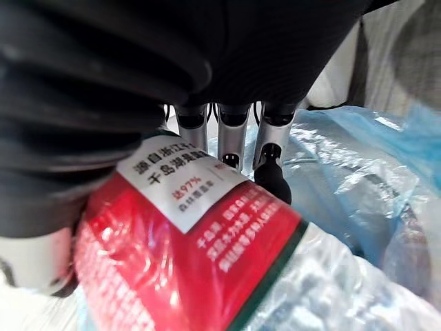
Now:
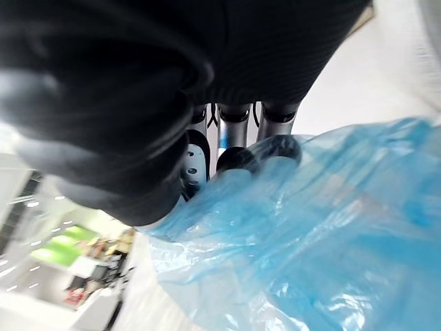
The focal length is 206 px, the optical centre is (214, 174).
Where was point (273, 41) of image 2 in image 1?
on the gripper
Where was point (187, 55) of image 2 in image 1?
on the gripper
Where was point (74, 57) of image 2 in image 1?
on the gripper
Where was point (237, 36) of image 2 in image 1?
on the gripper
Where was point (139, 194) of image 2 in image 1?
on the gripper
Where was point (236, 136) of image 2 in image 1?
moved
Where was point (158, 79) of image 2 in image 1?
on the gripper
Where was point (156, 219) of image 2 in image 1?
on the gripper
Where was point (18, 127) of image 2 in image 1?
out of view
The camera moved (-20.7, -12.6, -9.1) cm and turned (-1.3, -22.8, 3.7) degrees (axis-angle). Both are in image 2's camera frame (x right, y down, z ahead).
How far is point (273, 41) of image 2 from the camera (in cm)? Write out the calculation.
Same point in image 1: it moves with the camera, so can't triangulate
Depth by eye ≈ 5.0 cm
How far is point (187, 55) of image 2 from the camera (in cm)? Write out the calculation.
Same point in image 1: it moves with the camera, so can't triangulate
Depth by eye ≈ 4.8 cm
